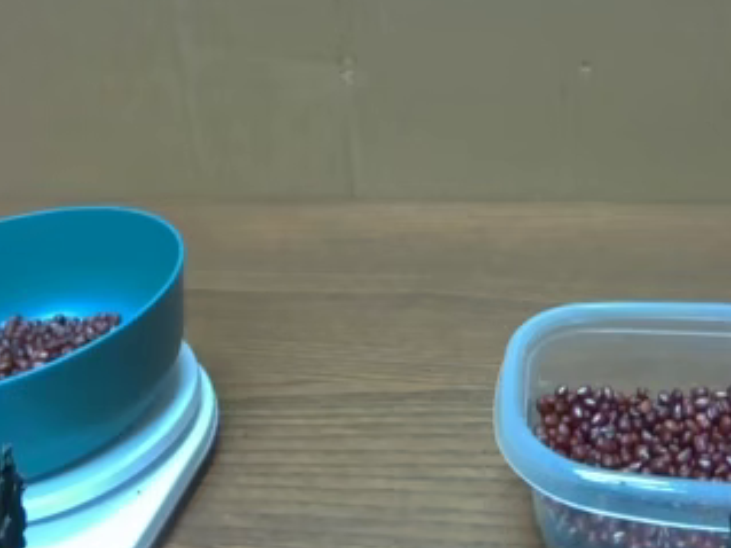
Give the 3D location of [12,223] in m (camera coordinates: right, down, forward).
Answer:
(-0.193, -0.028, 0.410)

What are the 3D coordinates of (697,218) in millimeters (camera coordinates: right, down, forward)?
(254, -42, 559)

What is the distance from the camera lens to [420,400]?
0.406 metres

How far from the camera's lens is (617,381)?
341 millimetres

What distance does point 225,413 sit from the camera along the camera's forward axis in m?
0.413

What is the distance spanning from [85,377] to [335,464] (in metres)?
0.131

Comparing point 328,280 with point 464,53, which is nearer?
point 328,280

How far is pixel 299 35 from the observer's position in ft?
1.953

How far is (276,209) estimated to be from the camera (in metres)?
0.652

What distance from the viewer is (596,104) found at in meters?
0.563

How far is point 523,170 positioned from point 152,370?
372 millimetres

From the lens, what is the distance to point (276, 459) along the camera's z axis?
378 mm

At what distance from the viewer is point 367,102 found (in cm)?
60.8

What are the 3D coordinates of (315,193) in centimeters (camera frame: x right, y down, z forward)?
(-4.4, -7.2, 65.9)

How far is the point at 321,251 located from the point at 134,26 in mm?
259

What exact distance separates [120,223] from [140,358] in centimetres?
11.0

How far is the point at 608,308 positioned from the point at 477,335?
0.421ft

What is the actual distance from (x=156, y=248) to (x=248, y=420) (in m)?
0.103

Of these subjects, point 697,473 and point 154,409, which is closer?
point 697,473

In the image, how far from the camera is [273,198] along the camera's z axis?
0.670 meters

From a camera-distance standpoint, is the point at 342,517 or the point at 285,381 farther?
the point at 285,381

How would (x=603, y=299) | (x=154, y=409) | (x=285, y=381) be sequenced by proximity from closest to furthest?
(x=154, y=409) < (x=285, y=381) < (x=603, y=299)

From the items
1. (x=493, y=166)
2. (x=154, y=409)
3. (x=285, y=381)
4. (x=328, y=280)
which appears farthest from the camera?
(x=493, y=166)
